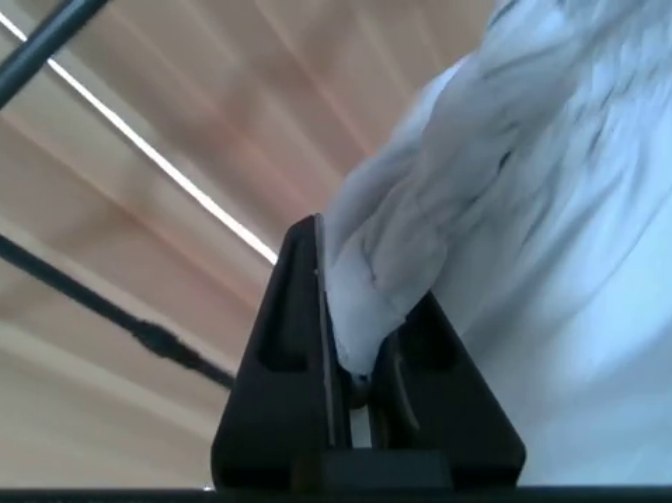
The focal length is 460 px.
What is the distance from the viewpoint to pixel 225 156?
75.2 cm

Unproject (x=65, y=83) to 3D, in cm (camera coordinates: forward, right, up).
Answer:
(59.0, -36.5, 22.7)

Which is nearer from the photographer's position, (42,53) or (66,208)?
(42,53)

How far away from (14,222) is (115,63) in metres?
0.285

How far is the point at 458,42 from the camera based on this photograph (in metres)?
0.819

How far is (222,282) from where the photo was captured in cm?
91.2

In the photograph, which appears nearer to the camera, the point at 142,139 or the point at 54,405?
the point at 142,139

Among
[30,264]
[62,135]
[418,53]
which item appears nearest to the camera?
[30,264]

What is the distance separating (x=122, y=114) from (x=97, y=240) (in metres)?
0.222

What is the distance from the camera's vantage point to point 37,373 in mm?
840

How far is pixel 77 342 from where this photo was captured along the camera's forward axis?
834 mm

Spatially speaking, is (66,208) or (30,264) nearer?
(30,264)

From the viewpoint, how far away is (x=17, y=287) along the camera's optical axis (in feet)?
2.376

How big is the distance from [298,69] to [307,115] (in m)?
0.080

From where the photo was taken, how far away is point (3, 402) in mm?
844

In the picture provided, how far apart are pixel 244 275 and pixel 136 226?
242mm

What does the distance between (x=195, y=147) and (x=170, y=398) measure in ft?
2.033

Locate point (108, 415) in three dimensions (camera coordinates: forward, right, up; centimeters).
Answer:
(99.1, -51.2, -36.9)

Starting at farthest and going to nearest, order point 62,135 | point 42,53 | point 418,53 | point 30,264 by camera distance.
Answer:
point 418,53 → point 62,135 → point 30,264 → point 42,53

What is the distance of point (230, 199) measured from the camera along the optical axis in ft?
2.647

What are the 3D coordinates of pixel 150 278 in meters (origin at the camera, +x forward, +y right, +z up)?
(0.827, -0.344, -0.049)

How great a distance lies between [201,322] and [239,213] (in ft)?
0.889

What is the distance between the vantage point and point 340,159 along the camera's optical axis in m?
0.863
